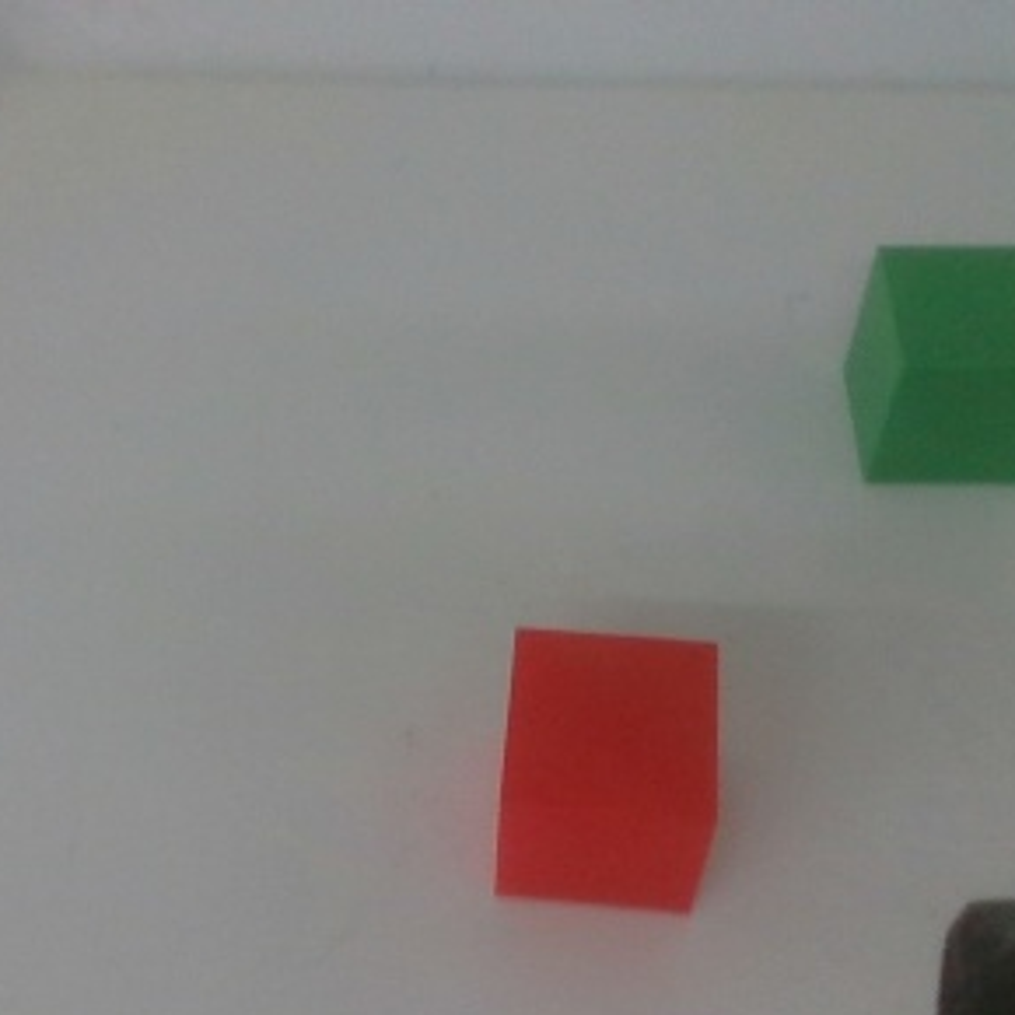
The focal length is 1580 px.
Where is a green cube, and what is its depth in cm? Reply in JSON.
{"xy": [964, 365], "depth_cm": 42.3}
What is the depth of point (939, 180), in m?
0.540
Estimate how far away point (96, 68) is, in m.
0.587
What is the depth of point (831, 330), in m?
0.501
